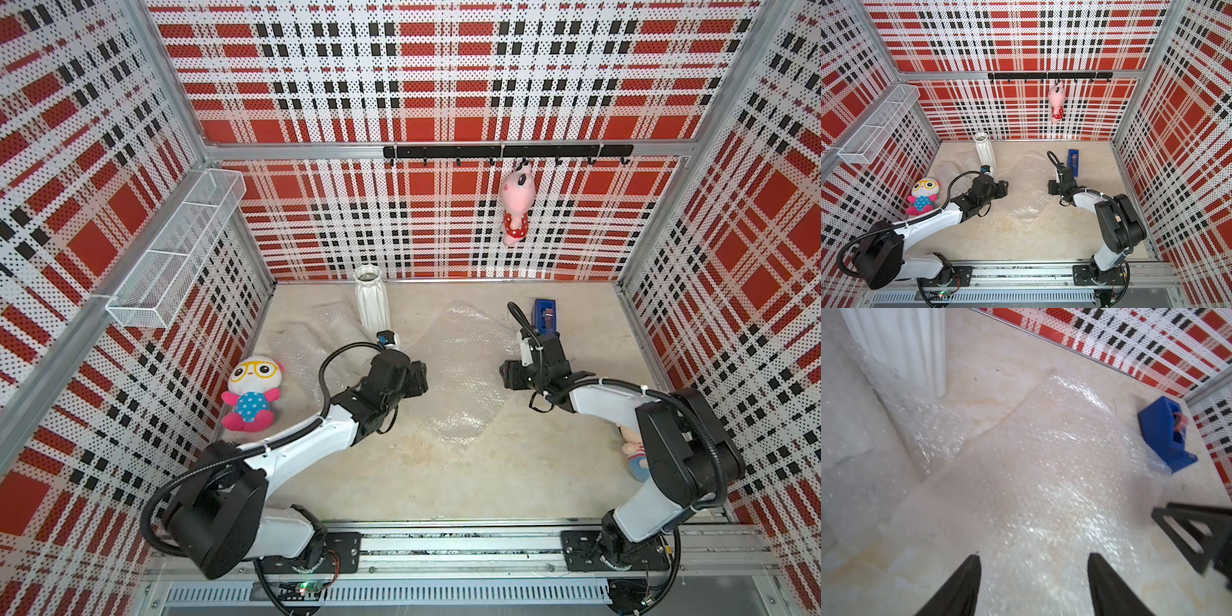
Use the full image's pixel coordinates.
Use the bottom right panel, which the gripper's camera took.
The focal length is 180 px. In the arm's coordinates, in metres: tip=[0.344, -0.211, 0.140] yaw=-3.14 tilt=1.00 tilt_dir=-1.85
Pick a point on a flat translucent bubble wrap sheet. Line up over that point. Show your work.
Flat translucent bubble wrap sheet: at (1051, 485)
Where the gripper would land: (987, 561)
Gap right in the picture ≈ 0.084 m
Gap up in the picture ≈ 0.096 m
Picture right, in the arm's axes = (cos(yaw), sin(yaw)) = (cos(-3.14), sin(-3.14)) = (-1.000, -0.002)
Picture up, in the arm's axes = (-sin(yaw), cos(yaw)) = (0.002, -1.000)
Move = gap right × picture right + gap up × picture up = 0.084 × (-1.000, -0.002) + 0.096 × (0.002, -1.000) = (-0.084, -0.096) m
Goal = tip + move = (0.344, -0.211) + (-0.084, -0.096) = (0.260, -0.307) m
Length of the move = √((-0.084)² + (-0.096)²) = 0.128 m
Lined up before moving (within 0.02 m)? 0.128 ≥ 0.02, so no
